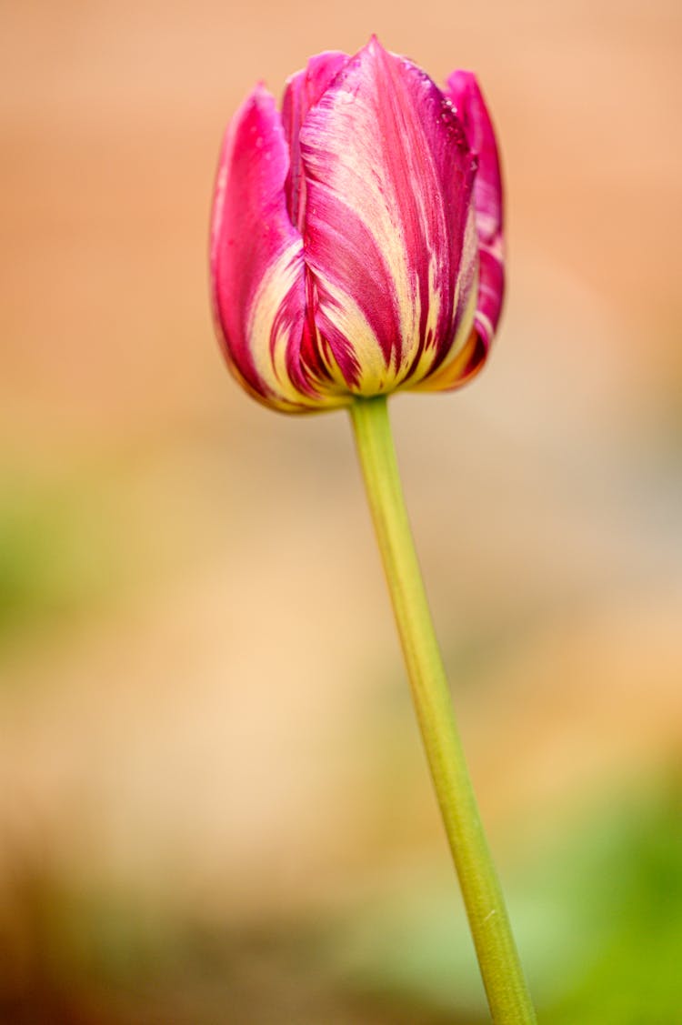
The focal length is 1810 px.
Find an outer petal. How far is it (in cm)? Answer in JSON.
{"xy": [389, 224], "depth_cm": 28.2}
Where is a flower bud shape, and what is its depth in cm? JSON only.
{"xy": [358, 235], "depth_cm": 28.3}
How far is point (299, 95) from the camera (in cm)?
30.0
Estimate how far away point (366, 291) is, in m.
0.287
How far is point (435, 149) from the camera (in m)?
0.285
